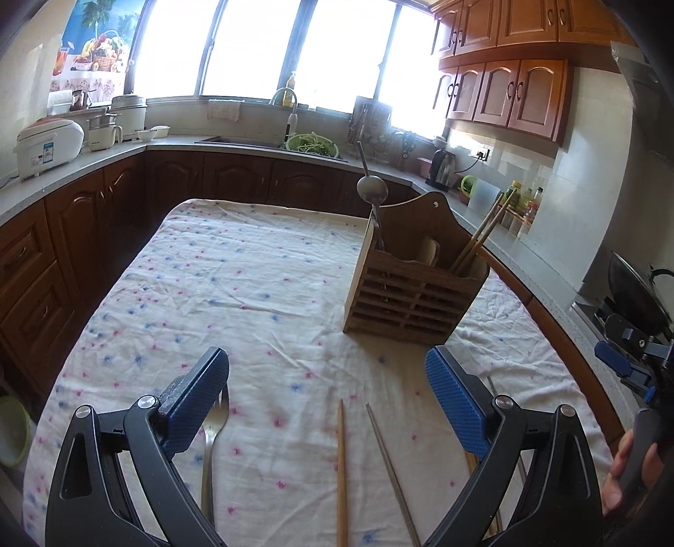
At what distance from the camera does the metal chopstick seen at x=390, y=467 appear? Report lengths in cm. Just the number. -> 18.1
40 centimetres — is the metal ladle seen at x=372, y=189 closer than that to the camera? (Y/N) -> Y
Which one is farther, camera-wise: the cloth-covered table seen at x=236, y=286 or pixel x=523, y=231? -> pixel x=523, y=231
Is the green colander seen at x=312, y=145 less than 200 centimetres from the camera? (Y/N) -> Y
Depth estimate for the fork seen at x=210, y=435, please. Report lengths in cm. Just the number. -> 17.3
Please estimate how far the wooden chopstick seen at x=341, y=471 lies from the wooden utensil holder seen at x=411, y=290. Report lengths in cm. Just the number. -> 20.0
